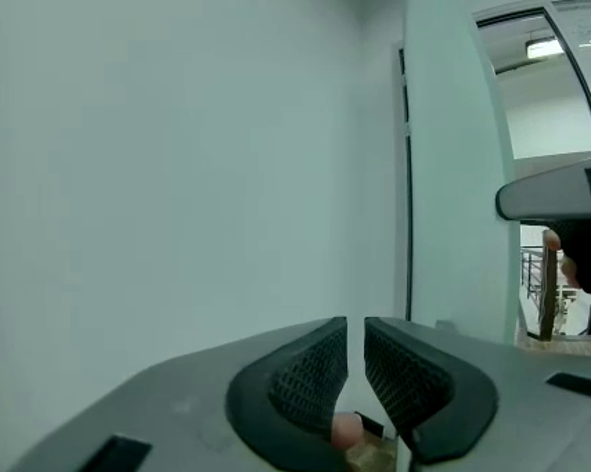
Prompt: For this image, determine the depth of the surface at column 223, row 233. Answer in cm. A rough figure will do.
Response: 70 cm.

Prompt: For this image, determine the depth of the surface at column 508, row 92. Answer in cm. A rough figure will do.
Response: 143 cm.

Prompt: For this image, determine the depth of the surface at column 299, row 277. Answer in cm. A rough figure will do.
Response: 86 cm.

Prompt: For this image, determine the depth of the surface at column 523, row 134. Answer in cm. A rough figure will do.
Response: 139 cm.

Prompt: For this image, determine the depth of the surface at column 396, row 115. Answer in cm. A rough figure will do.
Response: 92 cm.

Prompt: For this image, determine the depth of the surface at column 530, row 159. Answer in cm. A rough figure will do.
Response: 136 cm.

